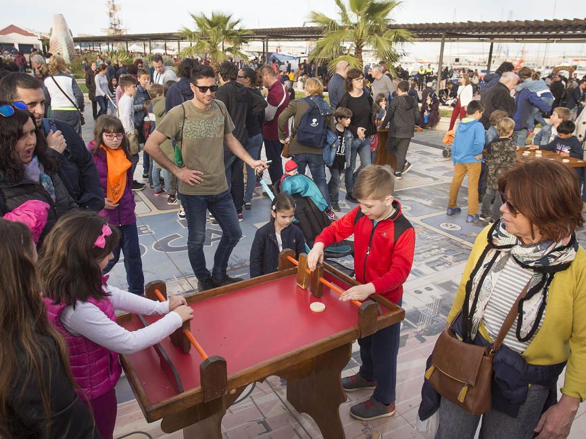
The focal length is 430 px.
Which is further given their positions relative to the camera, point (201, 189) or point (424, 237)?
point (424, 237)

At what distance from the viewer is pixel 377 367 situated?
2604 millimetres

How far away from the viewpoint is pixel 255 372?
5.66 feet

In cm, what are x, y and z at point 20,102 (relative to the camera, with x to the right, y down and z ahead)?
(-140, -60, 219)

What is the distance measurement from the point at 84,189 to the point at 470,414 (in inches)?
101

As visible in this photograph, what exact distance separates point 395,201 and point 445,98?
18.8 metres

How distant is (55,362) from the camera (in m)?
1.26

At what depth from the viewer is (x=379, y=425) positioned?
104 inches

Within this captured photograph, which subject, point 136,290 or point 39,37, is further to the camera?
point 39,37

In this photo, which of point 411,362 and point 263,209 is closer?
point 411,362

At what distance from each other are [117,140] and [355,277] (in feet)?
7.06

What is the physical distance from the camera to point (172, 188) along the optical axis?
622 centimetres

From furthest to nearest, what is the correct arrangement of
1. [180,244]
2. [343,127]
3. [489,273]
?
[343,127], [180,244], [489,273]

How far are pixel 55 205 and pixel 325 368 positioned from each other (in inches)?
68.7

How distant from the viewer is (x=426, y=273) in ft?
14.7

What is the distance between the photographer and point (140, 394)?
1.60 meters

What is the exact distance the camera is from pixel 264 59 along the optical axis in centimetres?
1872

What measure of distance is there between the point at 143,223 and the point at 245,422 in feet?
11.8

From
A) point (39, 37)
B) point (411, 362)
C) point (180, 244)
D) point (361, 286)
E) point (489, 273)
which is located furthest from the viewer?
point (39, 37)

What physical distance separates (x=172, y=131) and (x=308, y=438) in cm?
245

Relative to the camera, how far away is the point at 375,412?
8.68 feet

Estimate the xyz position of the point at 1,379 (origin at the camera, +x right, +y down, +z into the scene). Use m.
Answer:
(-0.78, 0.43, 1.14)

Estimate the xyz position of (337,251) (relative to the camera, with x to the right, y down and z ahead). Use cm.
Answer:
(40, 29, 382)
